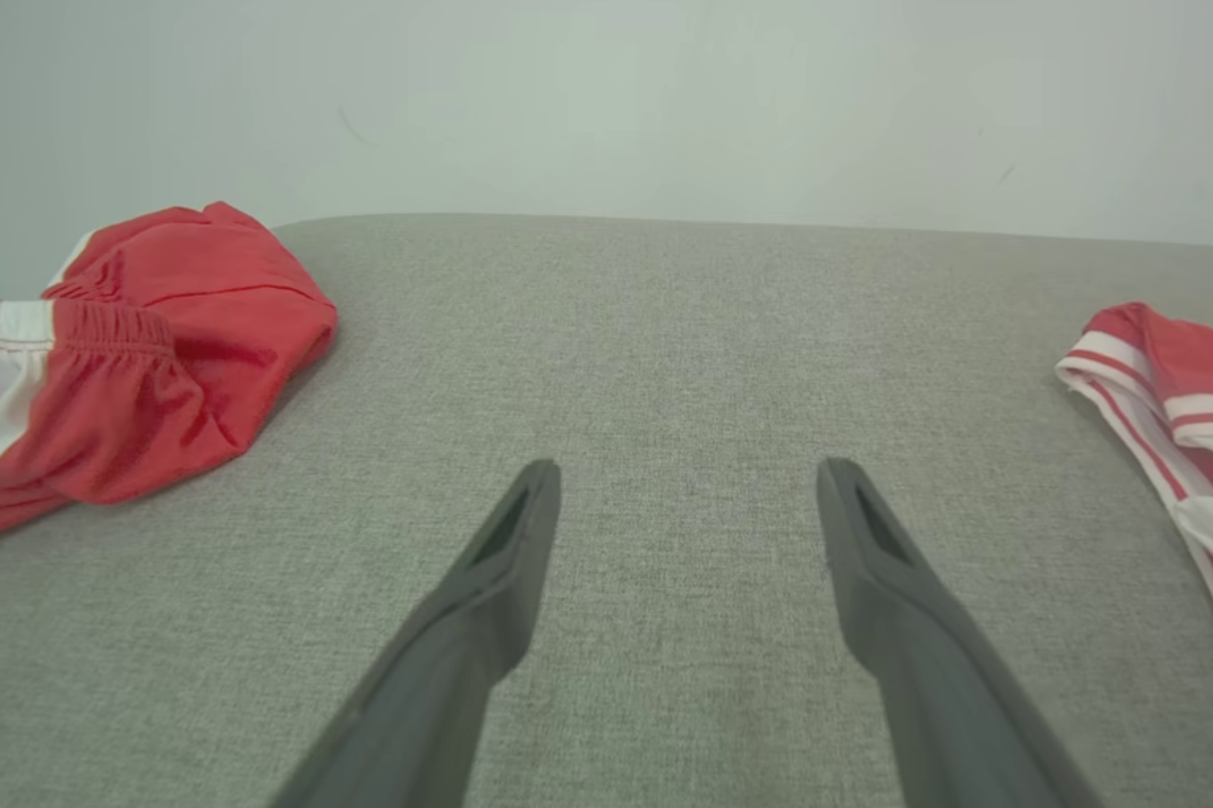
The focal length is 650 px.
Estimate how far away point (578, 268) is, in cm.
34.5
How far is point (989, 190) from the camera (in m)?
0.566
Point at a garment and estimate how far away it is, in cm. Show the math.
Pixel: (95, 391)
Edges: (28, 301), (106, 501)
Apparent size = √((106 - 28)² + (501 - 301)²) = 215 px
True size ≈ 6.6 cm
Depth = focal length · true size / apparent size = 650 · 6.6 / 215 = 20.0 cm
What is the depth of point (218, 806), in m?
0.150
